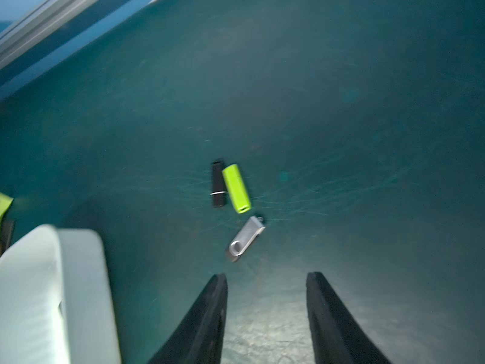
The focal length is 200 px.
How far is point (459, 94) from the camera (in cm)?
21.1
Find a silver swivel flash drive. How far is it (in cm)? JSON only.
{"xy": [245, 240], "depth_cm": 25.3}
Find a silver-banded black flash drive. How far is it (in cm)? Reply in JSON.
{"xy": [218, 184], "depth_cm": 27.7}
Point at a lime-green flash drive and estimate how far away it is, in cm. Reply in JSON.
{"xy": [236, 188], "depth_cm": 26.5}
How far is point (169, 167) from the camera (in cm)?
31.9
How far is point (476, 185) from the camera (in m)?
0.192
